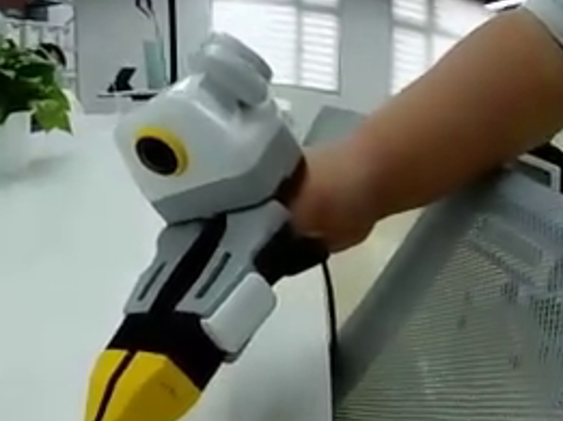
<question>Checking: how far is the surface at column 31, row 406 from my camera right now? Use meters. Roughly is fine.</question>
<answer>0.23 m</answer>
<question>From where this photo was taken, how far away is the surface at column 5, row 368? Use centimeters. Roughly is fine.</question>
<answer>26 cm</answer>
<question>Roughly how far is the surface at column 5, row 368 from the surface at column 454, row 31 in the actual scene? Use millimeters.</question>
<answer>6036 mm</answer>
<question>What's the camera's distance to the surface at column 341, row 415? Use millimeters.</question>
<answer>310 mm</answer>
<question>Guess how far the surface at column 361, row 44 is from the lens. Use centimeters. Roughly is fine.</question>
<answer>527 cm</answer>
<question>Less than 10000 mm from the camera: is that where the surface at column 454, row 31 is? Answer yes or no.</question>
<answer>yes</answer>
